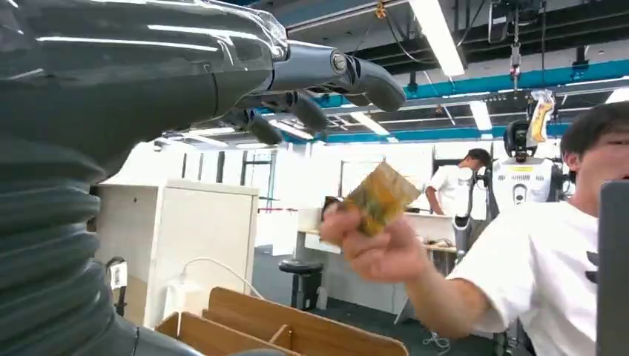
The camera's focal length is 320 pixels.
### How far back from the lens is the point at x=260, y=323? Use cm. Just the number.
27.2

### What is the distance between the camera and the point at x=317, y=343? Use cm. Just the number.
24.6

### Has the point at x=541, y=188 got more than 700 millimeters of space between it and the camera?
Yes.

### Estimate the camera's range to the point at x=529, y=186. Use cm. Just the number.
182.7

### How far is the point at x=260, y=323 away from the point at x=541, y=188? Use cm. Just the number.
201.0

